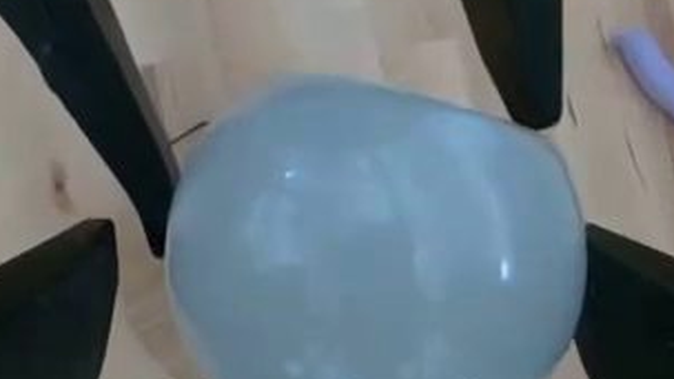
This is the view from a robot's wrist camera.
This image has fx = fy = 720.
Depth estimate for the lightbulb @ (369,275), please.
Answer: 8.8 centimetres
Depth estimate for the spot at pixel (369,320), please.
Answer: 8.8 centimetres
Depth estimate for the spot at pixel (7,298), please.
Answer: 7.4 centimetres
Depth estimate for the spot at pixel (619,353), please.
Answer: 9.5 centimetres
Depth estimate for the spot at pixel (575,253), please.
Answer: 9.5 centimetres
Depth estimate for the spot at pixel (156,76), please.
Answer: 33.7 centimetres
What's the camera depth reading for the spot at pixel (276,14)?
Answer: 35.3 centimetres
Based on this photo, what's the distance between the spot at pixel (575,253) and the lightbulb @ (369,275)?
Answer: 2.8 centimetres
